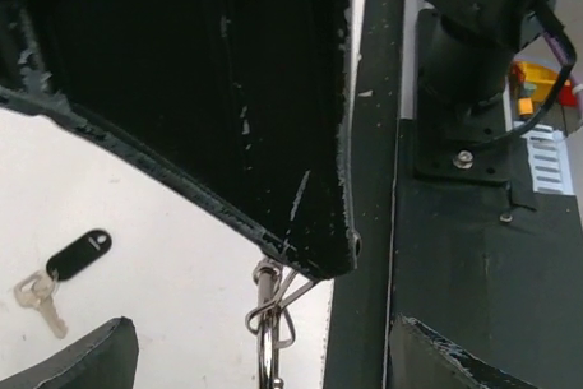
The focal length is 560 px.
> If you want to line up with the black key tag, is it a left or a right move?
Left, that's it.
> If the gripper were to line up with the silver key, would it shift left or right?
Left.
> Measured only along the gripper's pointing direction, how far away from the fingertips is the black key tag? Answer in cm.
That'd be 16.4 cm.
